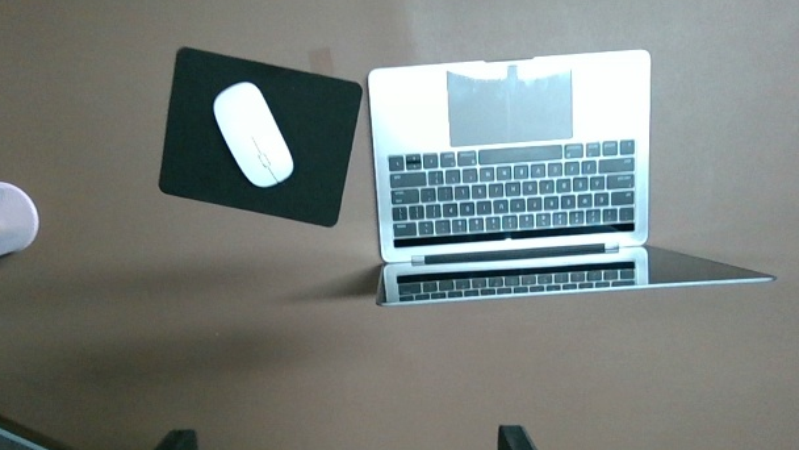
Query: Which way and how far, horizontally and vertically, to line the fingers up with the white mouse?
Options: 132 millimeters to the right; 153 millimeters up | 132 millimeters to the left; 153 millimeters up | 132 millimeters to the right; 153 millimeters down | 132 millimeters to the left; 153 millimeters down
Result: 132 millimeters to the left; 153 millimeters up
Query: how much further does the gripper need to advance to be level with the white mouse
Options: 388 millimeters | 244 millimeters
Result: 388 millimeters
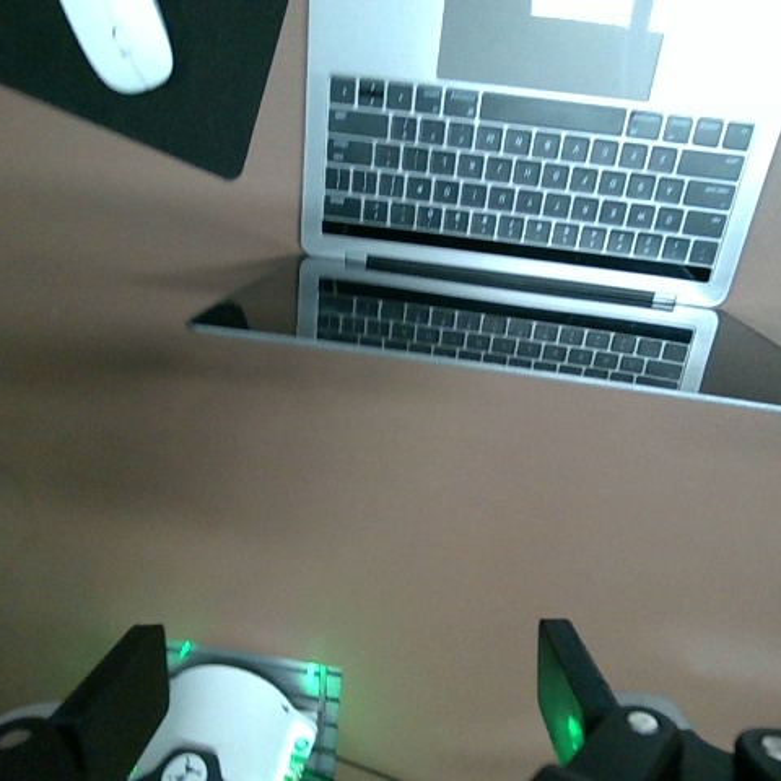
Query: Which way and how far, horizontally and vertically, to line the fingers up with the trackpad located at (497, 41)?
Options: 73 millimeters to the right; 262 millimeters up | 73 millimeters to the right; 262 millimeters down | 73 millimeters to the left; 262 millimeters up | 73 millimeters to the left; 262 millimeters down
Result: 73 millimeters to the right; 262 millimeters up
Query: how much further does the gripper need to advance to be level with the laptop located at (537, 171)
Options: 568 millimeters | 2527 millimeters | 270 millimeters | 1198 millimeters
Result: 270 millimeters
